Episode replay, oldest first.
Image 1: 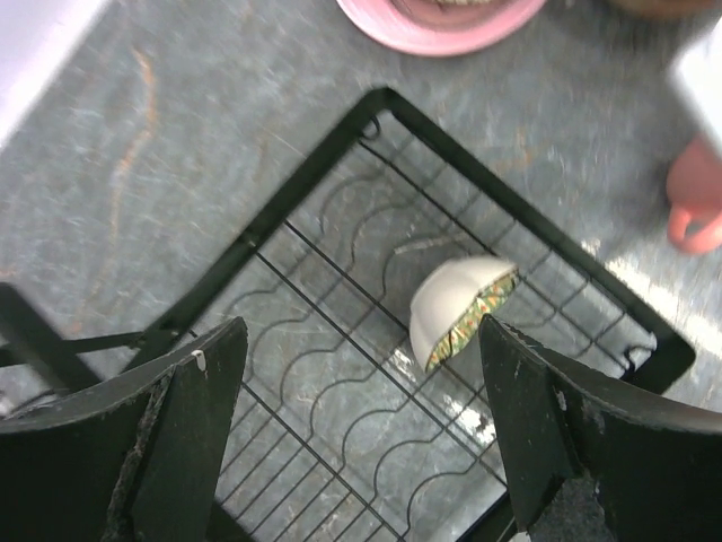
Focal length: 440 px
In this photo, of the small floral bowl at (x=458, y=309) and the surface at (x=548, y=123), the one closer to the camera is the small floral bowl at (x=458, y=309).
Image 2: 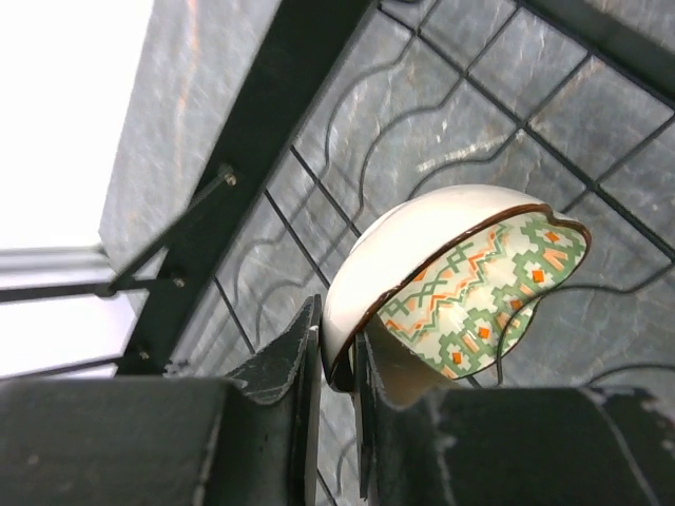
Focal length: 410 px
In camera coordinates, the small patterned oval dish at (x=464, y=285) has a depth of 17.7 centimetres.
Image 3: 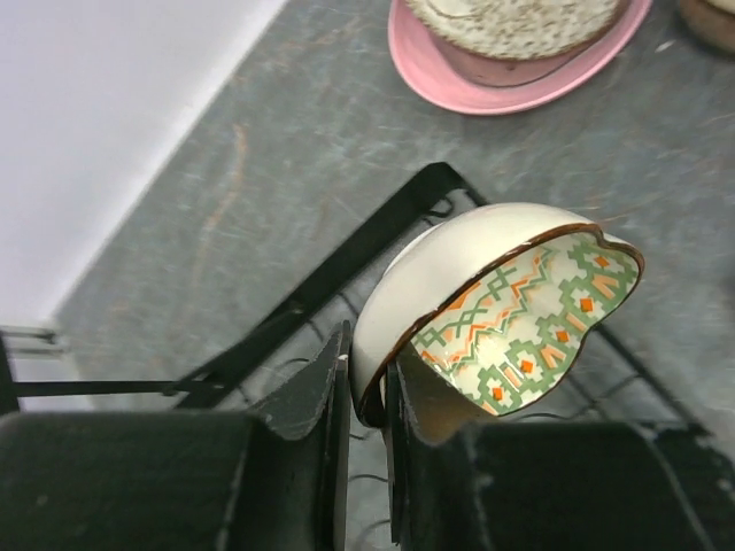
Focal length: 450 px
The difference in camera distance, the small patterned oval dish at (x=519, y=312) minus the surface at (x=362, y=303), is -20.3 centimetres.
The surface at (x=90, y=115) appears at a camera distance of 46.5 centimetres.
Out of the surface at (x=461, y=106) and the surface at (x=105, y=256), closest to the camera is the surface at (x=461, y=106).
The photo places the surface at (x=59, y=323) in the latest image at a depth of 56.5 centimetres.
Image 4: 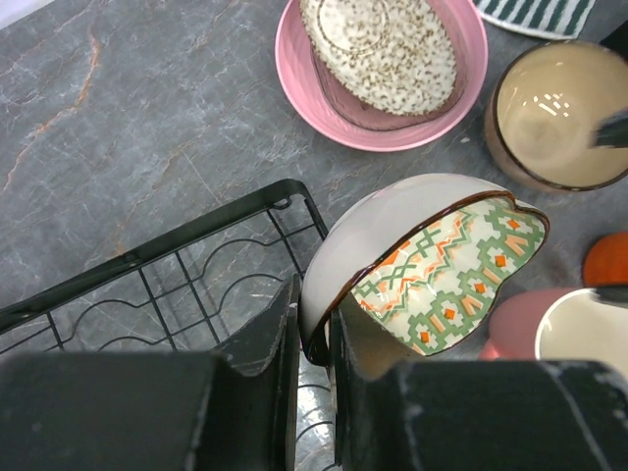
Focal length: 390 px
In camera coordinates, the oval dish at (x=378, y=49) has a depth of 36.1 centimetres.
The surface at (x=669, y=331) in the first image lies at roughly 28.9 centimetres from the camera.
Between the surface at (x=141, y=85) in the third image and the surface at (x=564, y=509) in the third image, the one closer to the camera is the surface at (x=564, y=509) in the third image.
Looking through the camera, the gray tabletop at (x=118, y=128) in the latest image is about 37.9 centimetres away.
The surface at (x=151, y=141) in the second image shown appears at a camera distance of 43.3 centimetres.
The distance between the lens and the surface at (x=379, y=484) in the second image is 7.0 centimetres.
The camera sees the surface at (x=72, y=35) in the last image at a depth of 39.1 centimetres.
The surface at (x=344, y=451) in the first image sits 37.8 centimetres from the camera.
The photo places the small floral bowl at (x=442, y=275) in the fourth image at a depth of 17.7 centimetres.
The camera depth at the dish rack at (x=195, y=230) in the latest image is 31.7 centimetres.
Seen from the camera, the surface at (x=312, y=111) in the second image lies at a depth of 26.8 centimetres.
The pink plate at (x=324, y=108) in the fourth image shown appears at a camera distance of 35.7 centimetres.
